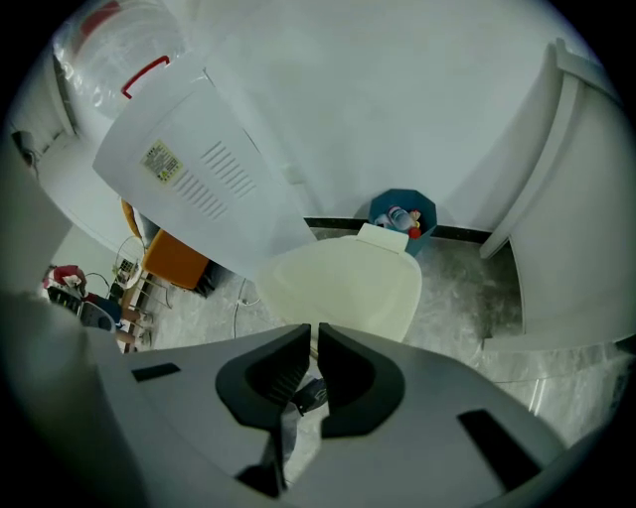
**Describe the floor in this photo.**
Shiny grey, marbled-looking floor

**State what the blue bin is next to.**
The blue bin is on the floor next to the white wall, just behind the cream-coloured seat.

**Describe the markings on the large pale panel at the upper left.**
It has rows of short parallel slots and a yellowish label with dark print.

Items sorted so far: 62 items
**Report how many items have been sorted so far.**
62 items

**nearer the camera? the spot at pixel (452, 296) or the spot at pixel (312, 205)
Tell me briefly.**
The spot at pixel (452, 296).

